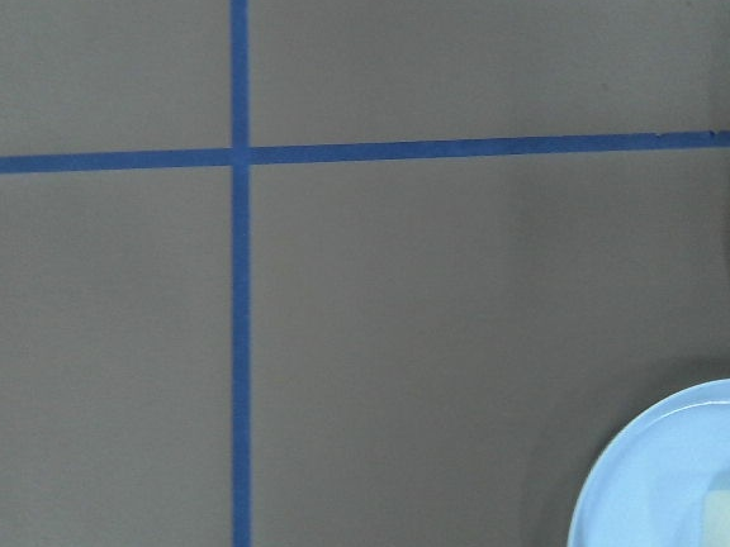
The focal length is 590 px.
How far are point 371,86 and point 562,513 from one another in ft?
0.839

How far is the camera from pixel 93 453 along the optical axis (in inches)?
12.34

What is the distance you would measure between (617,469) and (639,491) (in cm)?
1.7

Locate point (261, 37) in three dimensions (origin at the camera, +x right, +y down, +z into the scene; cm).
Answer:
(-5.8, -13.3, 33.1)

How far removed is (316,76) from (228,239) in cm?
10.4

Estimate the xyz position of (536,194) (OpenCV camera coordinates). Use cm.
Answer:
(9.6, -4.4, 32.9)

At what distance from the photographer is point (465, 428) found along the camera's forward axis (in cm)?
31.9

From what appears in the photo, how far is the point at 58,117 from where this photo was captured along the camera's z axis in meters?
0.325

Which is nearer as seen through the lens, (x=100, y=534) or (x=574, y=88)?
(x=100, y=534)

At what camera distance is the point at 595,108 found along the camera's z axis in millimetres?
333

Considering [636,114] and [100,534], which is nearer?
[100,534]

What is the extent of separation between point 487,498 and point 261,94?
0.253 meters

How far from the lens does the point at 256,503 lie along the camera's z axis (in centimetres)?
31.5

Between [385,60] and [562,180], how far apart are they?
120 millimetres

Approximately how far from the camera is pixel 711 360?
1.064 ft

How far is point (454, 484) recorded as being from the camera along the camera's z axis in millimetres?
317

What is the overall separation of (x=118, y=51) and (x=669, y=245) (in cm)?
32.6

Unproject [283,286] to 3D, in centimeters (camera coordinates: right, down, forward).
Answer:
(-4.5, 0.7, 32.2)

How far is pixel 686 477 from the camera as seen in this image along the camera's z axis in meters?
0.317

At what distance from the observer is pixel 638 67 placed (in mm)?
335
